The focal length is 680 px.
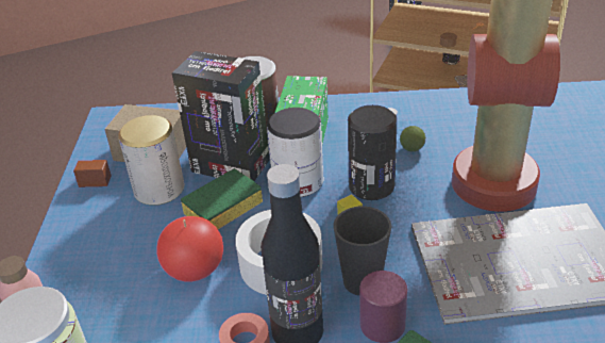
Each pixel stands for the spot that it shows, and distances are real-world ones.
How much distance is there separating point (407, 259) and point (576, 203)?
257mm

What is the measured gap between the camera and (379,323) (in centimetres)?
74.6

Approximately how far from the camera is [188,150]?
3.293ft

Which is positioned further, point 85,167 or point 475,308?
point 85,167

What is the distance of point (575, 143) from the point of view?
1.035 metres

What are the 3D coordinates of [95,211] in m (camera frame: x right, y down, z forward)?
(-0.296, 0.057, 0.972)

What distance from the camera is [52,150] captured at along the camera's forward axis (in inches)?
105.32

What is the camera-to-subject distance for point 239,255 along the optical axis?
82.7cm

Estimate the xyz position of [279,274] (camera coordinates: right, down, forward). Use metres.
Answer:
(-0.024, 0.104, 0.690)

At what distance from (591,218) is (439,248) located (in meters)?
0.209

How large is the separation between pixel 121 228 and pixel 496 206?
0.510 m

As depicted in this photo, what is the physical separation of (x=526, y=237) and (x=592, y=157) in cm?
22.2

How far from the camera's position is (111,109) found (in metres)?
1.183

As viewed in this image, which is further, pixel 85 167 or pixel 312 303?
pixel 85 167

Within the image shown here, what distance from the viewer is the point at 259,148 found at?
999mm

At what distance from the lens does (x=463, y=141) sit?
41.52 inches

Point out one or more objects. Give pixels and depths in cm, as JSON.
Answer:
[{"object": "cylinder", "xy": [383, 306], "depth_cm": 72.8}, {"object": "can", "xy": [151, 159], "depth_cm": 92.1}, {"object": "cup", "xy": [360, 256], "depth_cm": 77.0}]
